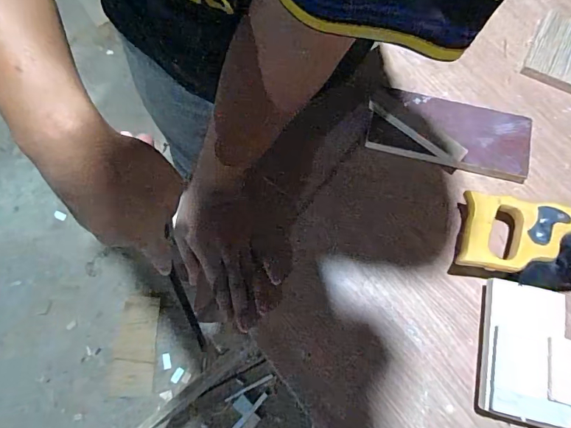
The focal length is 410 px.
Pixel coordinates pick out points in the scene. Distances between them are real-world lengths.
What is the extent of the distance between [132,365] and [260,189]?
34.38 inches

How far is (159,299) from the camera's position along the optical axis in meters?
1.20

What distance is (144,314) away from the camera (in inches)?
47.40

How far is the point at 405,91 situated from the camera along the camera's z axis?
57.5cm

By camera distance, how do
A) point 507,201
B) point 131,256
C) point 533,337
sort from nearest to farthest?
point 533,337 < point 507,201 < point 131,256

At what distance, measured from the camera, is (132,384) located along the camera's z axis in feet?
3.75

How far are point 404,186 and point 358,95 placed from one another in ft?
0.45

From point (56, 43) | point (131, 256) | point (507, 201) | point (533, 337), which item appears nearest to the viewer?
point (56, 43)

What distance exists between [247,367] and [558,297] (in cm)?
86.6

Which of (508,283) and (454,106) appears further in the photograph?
(454,106)

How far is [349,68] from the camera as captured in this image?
0.56m

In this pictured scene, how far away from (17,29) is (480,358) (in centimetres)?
52.2

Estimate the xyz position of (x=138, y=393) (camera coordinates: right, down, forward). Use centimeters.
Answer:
(-40.0, 48.5, 112.8)

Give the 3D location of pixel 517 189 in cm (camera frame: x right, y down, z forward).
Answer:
(30.1, -3.2, 53.7)

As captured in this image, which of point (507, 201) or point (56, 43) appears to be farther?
point (507, 201)

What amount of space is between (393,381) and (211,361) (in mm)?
796

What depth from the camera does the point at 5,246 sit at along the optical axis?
126.2cm

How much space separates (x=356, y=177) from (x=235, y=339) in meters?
0.78

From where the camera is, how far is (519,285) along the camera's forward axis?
1.539 feet

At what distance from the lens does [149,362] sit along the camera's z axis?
1155 mm

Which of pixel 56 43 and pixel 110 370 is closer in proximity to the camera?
pixel 56 43

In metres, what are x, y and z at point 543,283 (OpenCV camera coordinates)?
(0.292, 0.079, 0.471)

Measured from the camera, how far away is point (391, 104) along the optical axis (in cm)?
55.9
